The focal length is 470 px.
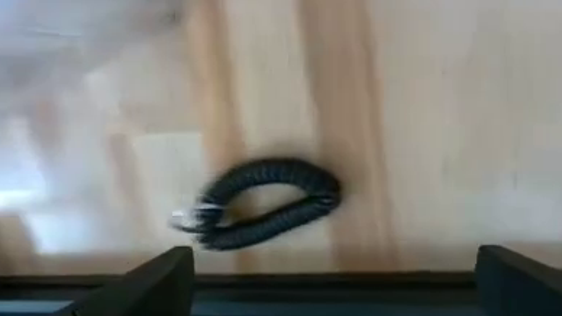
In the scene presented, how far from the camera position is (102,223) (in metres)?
0.21

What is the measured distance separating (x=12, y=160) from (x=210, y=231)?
0.314ft

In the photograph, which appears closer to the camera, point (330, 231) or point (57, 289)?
point (330, 231)

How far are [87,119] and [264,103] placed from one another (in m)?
0.07

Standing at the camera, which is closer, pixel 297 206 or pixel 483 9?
pixel 483 9

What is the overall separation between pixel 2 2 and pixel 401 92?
0.496 ft

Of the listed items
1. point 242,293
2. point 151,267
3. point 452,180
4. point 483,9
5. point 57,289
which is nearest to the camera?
point 151,267

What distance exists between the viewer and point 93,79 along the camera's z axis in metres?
0.18

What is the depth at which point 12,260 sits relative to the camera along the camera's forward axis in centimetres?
23.3

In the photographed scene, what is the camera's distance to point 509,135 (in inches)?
6.21

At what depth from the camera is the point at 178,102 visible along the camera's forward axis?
180 millimetres

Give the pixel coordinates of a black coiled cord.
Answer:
[261, 203]

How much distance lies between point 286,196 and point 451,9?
0.09m

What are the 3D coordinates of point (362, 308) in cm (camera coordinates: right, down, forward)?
(3.1, 5.7, 17.5)

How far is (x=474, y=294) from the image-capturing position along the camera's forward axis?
16.8 cm

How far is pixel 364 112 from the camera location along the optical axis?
0.17 meters

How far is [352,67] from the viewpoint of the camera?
0.529 feet

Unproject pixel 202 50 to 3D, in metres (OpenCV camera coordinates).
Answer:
(-0.028, -0.038, 0.171)
